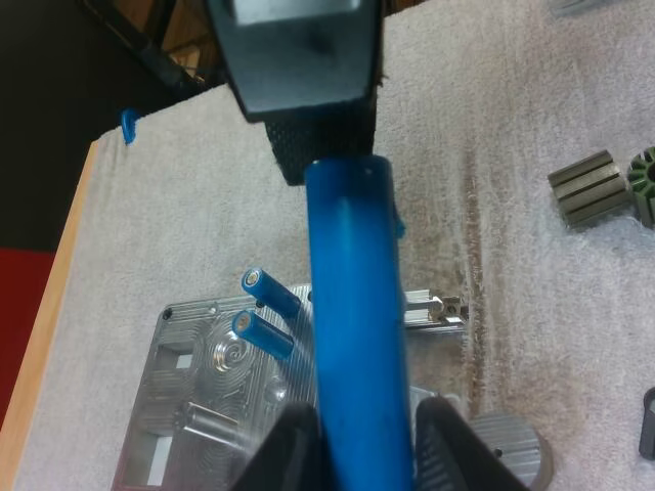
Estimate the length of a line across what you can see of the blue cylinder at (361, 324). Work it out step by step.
True size ≈ 1.4 cm
Endpoints: (314, 327), (401, 322)
Apparent size = sqrt((401 - 314)^2 + (327 - 322)^2) = 87 px
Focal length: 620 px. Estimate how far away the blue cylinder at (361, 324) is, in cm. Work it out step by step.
Depth = focal length * true size / apparent size = 620 * 1.4 / 87 = 10.0 cm
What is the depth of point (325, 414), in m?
0.10
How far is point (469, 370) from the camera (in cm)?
42.0
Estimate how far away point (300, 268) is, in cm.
54.0
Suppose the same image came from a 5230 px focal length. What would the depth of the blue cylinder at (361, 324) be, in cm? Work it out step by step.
Depth = focal length * true size / apparent size = 5230 * 1.4 / 87 = 84.2 cm
